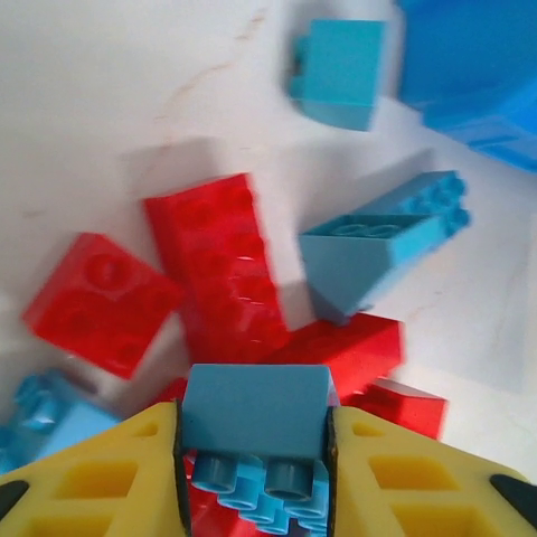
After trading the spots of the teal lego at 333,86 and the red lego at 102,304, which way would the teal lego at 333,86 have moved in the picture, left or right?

Left.

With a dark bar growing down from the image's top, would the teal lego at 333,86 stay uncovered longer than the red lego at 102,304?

No.

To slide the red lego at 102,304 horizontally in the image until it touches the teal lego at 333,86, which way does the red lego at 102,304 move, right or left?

Right.

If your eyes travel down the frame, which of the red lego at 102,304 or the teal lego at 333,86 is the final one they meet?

The red lego.

